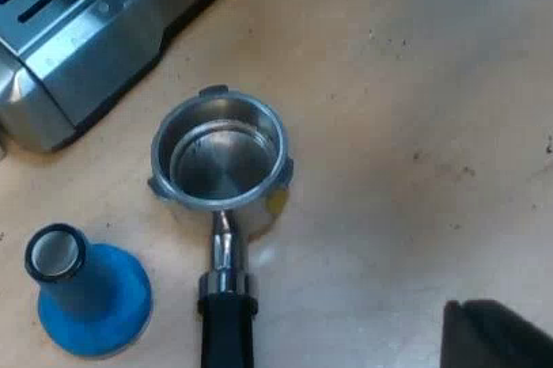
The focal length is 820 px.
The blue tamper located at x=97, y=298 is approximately 1.9 inches in width.
